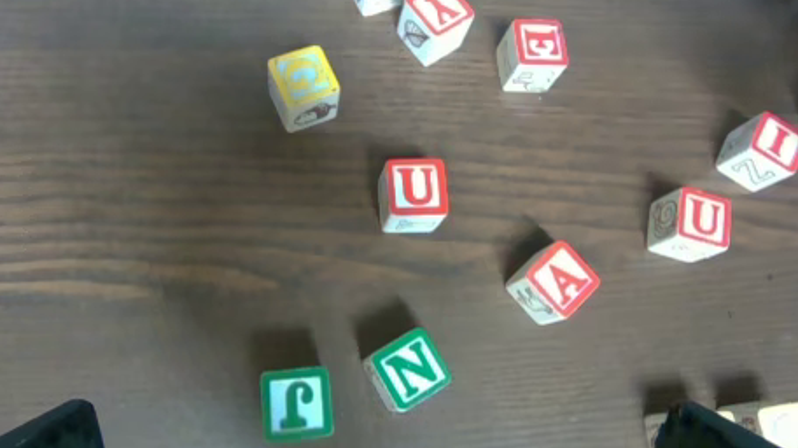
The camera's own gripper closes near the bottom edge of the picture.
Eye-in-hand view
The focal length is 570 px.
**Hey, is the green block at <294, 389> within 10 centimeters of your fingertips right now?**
no

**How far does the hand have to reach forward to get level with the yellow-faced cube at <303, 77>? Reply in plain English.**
23.1 centimeters.

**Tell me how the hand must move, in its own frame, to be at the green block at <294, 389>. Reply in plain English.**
It's 3.5 centimeters to the left, 10.1 centimeters down and 12.6 centimeters forward in the gripper's frame.

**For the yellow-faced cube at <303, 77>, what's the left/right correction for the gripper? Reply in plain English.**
Around 3.7 centimeters to the left.

